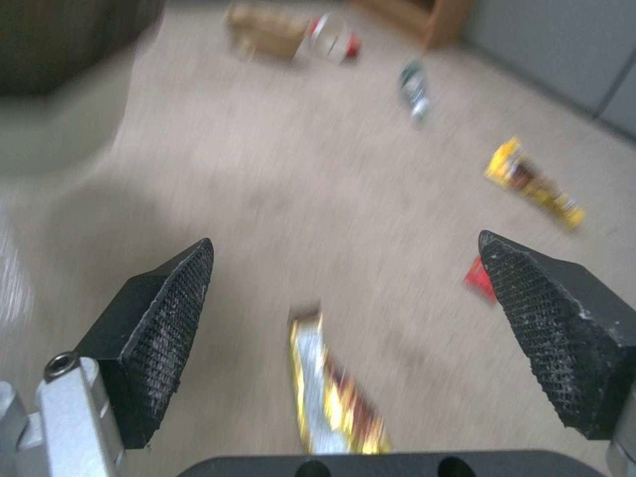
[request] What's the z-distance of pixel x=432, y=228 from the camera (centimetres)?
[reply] 47.6
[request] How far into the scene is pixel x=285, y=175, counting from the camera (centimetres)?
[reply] 47.3
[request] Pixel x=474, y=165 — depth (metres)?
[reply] 0.616
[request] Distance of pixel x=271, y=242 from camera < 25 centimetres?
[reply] No
